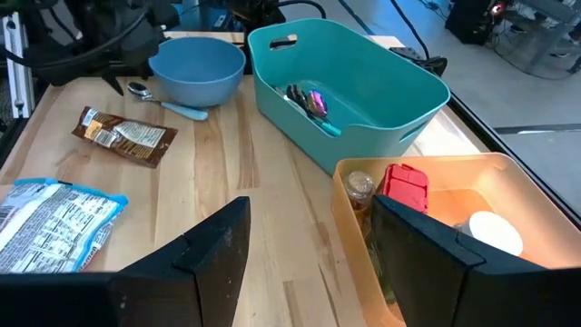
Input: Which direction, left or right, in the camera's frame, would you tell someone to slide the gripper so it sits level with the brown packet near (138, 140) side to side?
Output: Left
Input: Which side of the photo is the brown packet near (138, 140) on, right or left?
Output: Left
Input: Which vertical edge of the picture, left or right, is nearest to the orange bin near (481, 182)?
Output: Right
